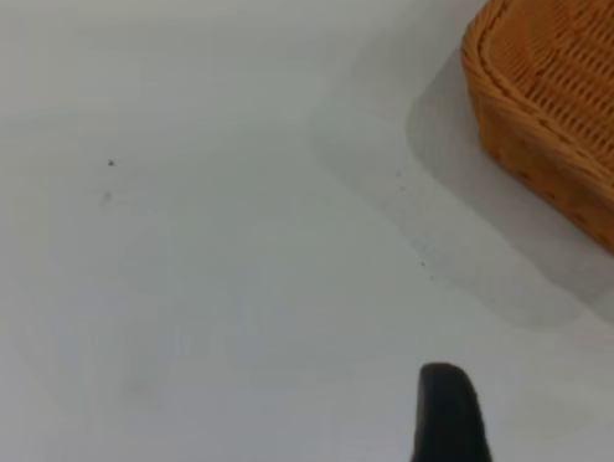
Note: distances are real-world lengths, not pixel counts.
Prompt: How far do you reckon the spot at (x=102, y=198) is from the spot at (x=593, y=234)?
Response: Just about 11.6 inches.

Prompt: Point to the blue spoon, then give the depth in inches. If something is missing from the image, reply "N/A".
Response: N/A

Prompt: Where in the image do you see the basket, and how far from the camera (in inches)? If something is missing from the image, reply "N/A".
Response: (x=602, y=101), 19.3 inches

